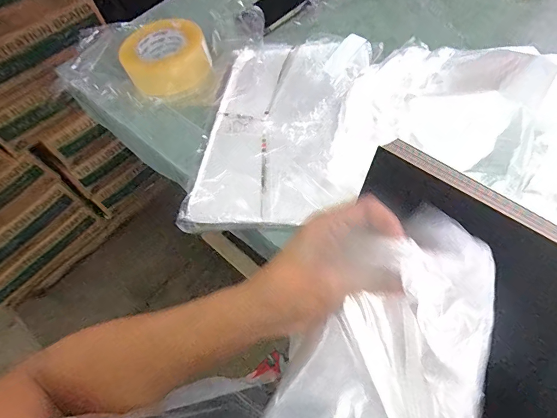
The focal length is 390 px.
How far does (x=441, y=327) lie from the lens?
0.190 metres

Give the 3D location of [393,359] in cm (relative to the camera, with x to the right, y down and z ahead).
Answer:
(7.7, 10.0, 25.6)

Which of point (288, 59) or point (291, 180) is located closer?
point (291, 180)

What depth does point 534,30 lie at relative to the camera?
22.88 inches

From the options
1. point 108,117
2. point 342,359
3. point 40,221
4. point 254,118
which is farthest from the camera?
point 40,221

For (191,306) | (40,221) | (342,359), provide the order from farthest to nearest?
(40,221)
(191,306)
(342,359)

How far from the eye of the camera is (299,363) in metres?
0.283

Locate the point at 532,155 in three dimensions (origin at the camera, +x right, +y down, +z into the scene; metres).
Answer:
(0.253, -0.053, 0.362)

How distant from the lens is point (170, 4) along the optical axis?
0.824 metres

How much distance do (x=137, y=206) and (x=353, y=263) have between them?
1.507 m

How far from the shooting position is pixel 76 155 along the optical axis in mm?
1324

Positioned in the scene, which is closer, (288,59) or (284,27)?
(288,59)

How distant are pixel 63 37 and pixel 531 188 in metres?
1.234

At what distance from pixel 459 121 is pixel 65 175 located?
128.0 centimetres

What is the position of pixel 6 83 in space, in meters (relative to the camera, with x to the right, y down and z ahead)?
(-0.692, -0.324, 1.073)

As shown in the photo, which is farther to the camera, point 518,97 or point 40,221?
point 40,221

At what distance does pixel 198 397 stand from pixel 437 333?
0.277 meters

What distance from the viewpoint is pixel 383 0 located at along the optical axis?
656mm

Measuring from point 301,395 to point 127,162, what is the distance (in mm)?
1309

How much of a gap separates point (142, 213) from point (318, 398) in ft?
4.976

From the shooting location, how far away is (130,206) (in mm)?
1605

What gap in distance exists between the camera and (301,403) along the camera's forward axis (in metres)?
0.280

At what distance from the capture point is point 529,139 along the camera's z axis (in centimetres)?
36.0
